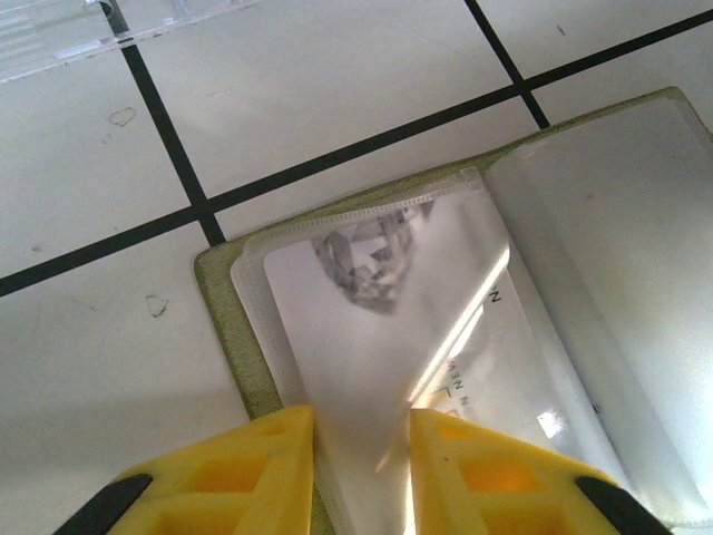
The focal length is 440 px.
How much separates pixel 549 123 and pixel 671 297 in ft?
0.194

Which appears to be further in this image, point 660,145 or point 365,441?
point 660,145

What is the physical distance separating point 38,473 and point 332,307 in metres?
0.068

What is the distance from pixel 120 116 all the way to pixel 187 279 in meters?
0.045

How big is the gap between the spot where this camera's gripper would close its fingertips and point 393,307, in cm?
2.8

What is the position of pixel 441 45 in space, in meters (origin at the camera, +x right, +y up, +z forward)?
(0.026, 0.067, 0.130)

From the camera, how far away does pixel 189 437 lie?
9.5cm

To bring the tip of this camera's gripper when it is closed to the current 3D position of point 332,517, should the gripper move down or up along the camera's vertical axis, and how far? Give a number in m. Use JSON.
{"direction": "down", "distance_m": 0.018}

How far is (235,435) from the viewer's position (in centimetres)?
7.7

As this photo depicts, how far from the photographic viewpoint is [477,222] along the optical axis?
10.9 centimetres

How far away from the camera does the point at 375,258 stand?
102 mm

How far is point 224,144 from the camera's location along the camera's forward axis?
111mm

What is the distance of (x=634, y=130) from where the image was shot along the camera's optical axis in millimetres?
130

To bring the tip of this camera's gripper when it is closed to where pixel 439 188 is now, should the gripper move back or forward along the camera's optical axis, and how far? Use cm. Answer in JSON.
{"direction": "forward", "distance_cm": 1.9}

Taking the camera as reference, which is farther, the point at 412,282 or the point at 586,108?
the point at 586,108

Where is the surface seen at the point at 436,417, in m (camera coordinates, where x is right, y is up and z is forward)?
(0.016, -0.028, 0.085)

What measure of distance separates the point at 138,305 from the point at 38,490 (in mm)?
41

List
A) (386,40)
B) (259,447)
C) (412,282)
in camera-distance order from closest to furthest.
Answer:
1. (259,447)
2. (412,282)
3. (386,40)

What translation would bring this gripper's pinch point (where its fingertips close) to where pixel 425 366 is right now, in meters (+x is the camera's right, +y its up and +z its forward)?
(0.014, 0.013, 0.004)

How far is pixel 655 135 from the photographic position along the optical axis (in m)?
0.131

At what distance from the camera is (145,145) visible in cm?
10.7

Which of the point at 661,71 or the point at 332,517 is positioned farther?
the point at 661,71

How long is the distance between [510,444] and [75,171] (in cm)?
11.0

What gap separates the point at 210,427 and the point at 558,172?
0.356ft

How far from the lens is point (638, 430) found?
0.339ft

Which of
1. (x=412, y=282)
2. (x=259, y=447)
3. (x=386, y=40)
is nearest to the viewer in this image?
(x=259, y=447)

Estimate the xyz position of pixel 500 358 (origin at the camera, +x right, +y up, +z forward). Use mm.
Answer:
(34, -20, 102)
